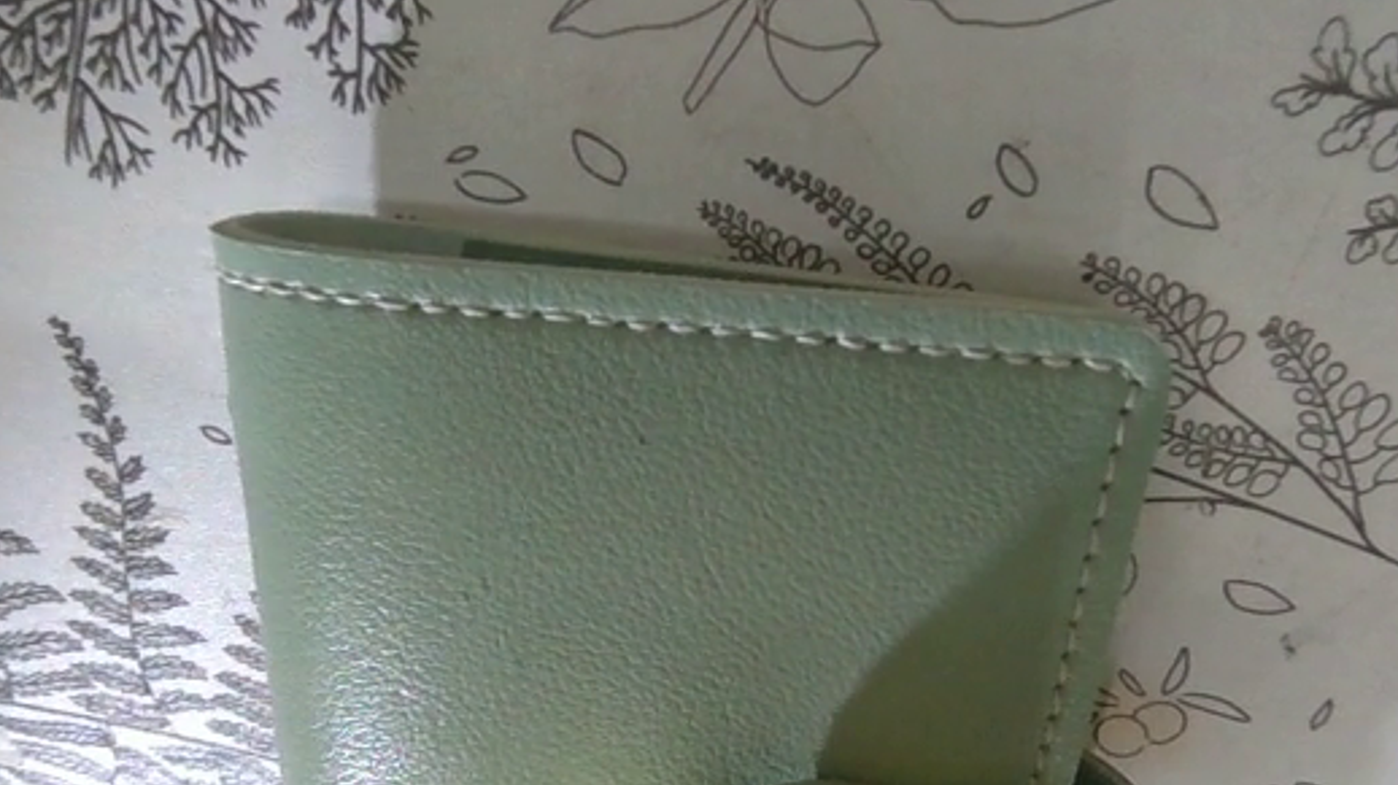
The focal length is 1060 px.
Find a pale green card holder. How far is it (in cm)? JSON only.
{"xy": [673, 570], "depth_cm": 8.4}
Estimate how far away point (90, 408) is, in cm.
10.6
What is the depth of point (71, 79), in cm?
9.3
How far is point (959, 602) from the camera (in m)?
0.083
